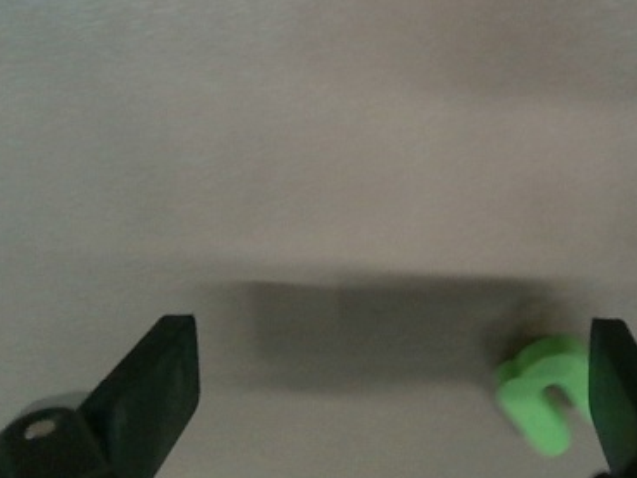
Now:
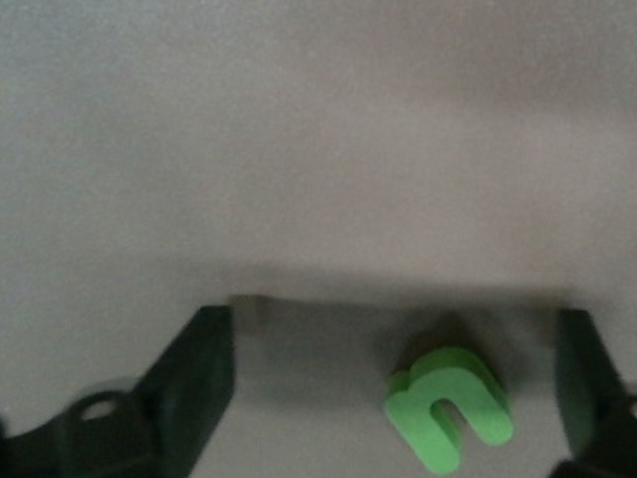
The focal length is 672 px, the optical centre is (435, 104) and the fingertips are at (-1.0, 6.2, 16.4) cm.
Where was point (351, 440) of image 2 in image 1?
[460, 428]
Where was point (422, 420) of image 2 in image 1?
[533, 405]
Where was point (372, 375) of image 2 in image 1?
[479, 364]
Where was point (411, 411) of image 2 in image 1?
[523, 397]
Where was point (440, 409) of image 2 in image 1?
[550, 394]
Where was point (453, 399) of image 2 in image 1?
[562, 385]
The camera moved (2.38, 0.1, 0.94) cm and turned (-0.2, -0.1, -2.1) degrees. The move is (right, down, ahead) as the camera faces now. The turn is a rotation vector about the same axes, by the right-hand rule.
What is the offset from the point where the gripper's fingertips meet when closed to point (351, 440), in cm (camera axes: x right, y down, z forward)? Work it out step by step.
Match in image 1: (460, 428)
Lens distortion: small
With the camera's turn undone = (460, 428) rotated by (0.2, 0.1, 2.1) degrees = (449, 426)
Shift in x = 449 − 351 = 98 px
Pixels from centre = 449 − 435 = 14 px
Depth = (focal length × move right − pixels from centre × move ahead) / shift = (672 × 2.38 − 14 × 0.94) / 98 = (1599.36 − 13.16) / 98 = 1586.2 / 98 = 16.2 cm
Right of the camera = (x − centre x) × depth / focal length = (351 − 435) × 16.2 / 672 = -2.0 cm
Down from the camera = (y − centre y) × depth / focal length = (440 − 104) × 16.2 / 672 = 8.1 cm
Offset = (right, down, depth) − fingertips = (-2.0, 8.1, 16.2) − (-1.0, 6.2, 16.4) = (-1.0, 1.9, -0.2) cm
If I closed now, would that point be between the fingertips? no
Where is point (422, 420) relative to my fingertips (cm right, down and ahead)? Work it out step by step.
Match in image 1: (533, 405)
Lens distortion: small
With the camera's turn undone = (533, 405) rotated by (0.2, 0.1, 2.1) degrees = (523, 406)
Shift in x = 523 − 422 = 101 px
Pixels from centre = 523 − 435 = 88 px
Depth = (focal length × move right − pixels from centre × move ahead) / shift = (672 × 2.38 − 88 × 0.94) / 101 = (1599.36 − 82.72) / 101 = 1516.64 / 101 = 15.0 cm
Right of the camera = (x − centre x) × depth / focal length = (422 − 435) × 15.0 / 672 = -0.3 cm
Down from the camera = (y − centre y) × depth / focal length = (420 − 104) × 15.0 / 672 = 7.1 cm
Offset = (right, down, depth) − fingertips = (-0.3, 7.1, 15.0) − (-1.0, 6.2, 16.4) = (0.7, 0.9, -1.4) cm
If I closed now, would that point be between the fingertips? yes
